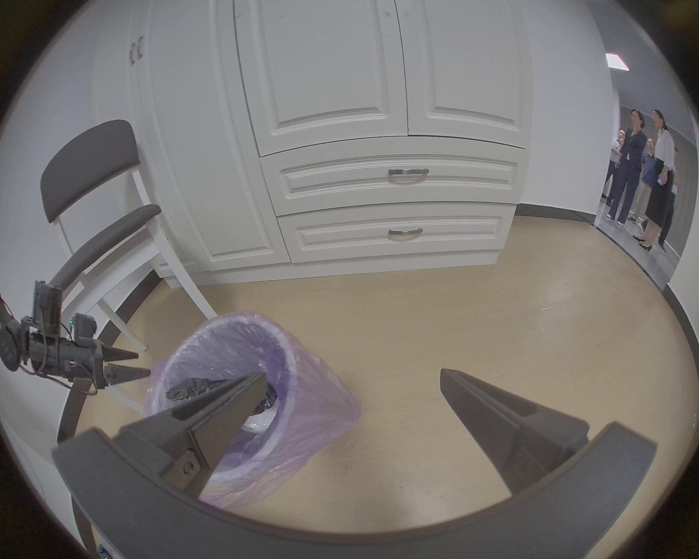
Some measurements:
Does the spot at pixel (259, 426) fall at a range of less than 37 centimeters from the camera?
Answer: Yes
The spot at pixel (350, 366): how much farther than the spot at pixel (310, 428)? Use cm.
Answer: 26.5 centimeters
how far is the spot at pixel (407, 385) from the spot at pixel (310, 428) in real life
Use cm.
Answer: 28.2 centimeters
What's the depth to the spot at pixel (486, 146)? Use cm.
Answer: 38.2 centimeters
